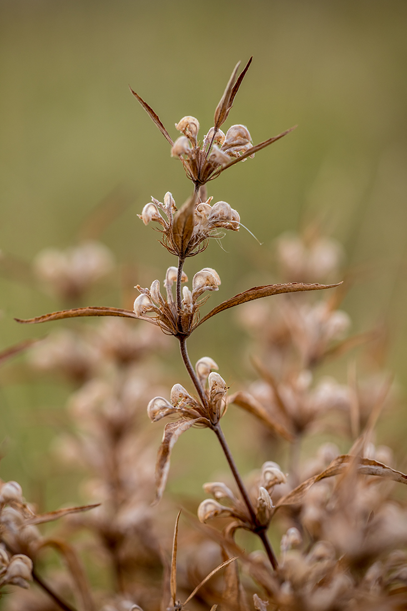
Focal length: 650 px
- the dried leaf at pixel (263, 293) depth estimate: 192 mm
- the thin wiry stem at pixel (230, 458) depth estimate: 201 mm
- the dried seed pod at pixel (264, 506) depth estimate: 212 mm
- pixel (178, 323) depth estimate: 202 mm
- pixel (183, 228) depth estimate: 185 mm
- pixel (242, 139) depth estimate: 195 mm
